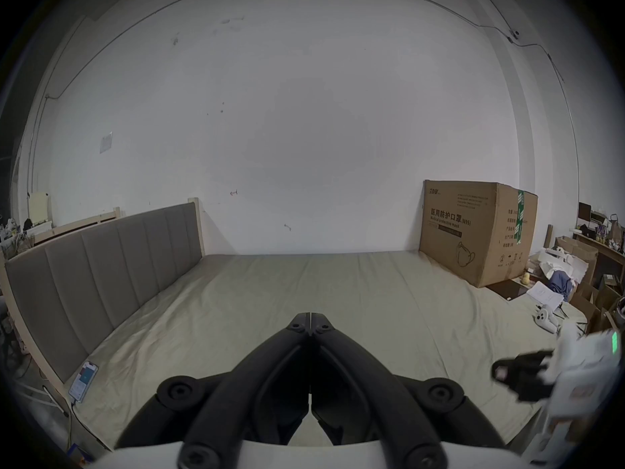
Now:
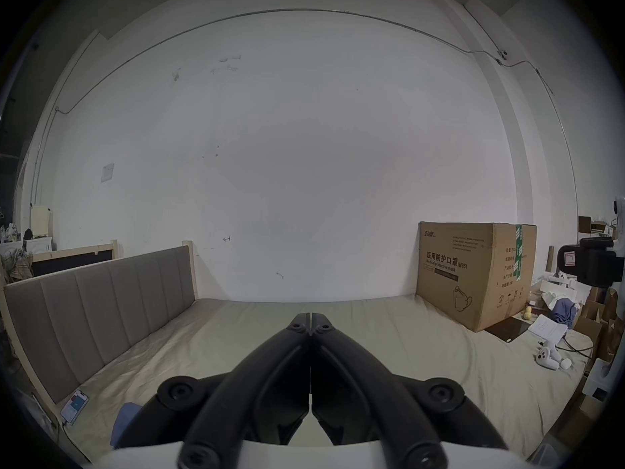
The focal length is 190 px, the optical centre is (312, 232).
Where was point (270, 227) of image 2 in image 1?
[278, 179]
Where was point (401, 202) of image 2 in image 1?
[407, 159]
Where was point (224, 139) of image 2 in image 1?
[229, 95]
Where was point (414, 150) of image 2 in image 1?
[421, 111]
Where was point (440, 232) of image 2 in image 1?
[444, 190]
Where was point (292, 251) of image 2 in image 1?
[299, 203]
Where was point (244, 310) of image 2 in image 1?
[253, 262]
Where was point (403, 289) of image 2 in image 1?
[407, 244]
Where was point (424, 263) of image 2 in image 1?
[428, 220]
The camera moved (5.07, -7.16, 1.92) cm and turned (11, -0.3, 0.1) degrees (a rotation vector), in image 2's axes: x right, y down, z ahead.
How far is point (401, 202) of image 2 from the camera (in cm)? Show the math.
Match in image 1: (407, 159)
Lens distortion: too large to triangulate
Depth ≈ 115.7 cm
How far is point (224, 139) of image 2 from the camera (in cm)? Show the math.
Match in image 1: (229, 95)
Lens distortion: too large to triangulate
Depth ≈ 108.1 cm
